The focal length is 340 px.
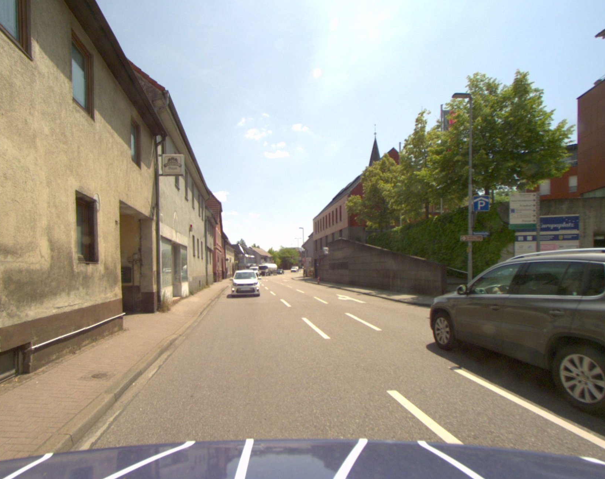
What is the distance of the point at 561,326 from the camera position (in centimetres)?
400

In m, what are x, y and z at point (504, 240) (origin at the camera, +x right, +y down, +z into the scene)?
(8.61, 0.17, 16.37)

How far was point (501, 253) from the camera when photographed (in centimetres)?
1630

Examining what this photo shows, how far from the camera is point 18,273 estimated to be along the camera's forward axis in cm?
369

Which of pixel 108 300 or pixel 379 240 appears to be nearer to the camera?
pixel 108 300

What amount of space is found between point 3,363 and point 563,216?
19249 mm

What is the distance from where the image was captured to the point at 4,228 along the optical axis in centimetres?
354

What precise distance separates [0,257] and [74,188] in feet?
7.28

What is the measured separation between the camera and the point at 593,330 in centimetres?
364

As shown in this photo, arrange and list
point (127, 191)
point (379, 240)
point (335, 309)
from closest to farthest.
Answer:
point (127, 191) < point (335, 309) < point (379, 240)

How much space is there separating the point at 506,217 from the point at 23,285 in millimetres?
17686

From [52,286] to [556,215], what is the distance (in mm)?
18536

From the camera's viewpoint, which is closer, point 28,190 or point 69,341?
point 28,190

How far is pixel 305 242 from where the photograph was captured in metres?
63.2

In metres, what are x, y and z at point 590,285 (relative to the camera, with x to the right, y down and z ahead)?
(2.86, 0.50, 3.89)

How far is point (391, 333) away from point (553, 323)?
4.58 m

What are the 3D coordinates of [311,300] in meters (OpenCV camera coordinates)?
(0.29, 2.89, 15.76)

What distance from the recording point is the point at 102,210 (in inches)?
251

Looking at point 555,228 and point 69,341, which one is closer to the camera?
point 69,341

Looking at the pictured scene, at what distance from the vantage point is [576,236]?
16.1 metres

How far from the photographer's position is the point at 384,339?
7.53 meters

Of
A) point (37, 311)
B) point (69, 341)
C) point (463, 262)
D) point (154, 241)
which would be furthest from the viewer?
point (463, 262)

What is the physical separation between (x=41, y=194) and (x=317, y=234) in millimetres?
49699
